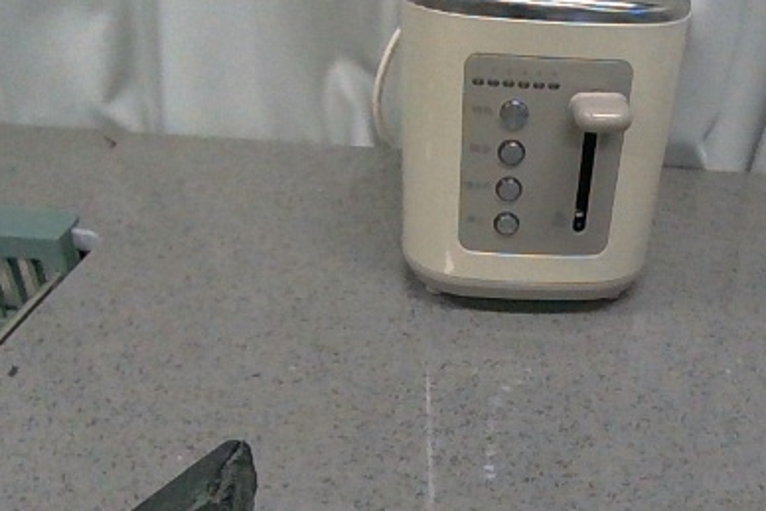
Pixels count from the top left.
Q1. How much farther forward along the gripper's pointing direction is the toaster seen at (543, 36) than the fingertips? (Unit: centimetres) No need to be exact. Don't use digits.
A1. Thirty-three centimetres.

